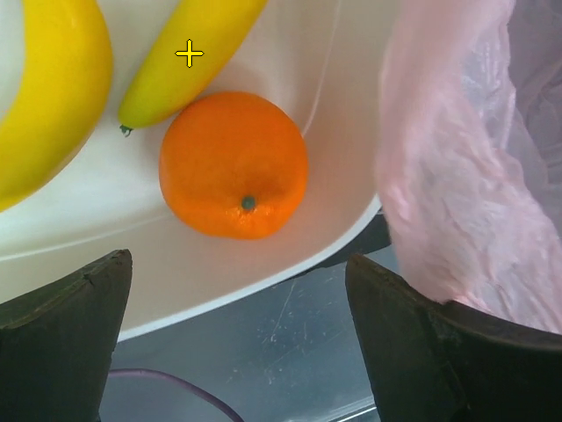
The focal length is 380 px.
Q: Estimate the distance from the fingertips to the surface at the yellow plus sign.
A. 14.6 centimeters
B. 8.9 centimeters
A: B.
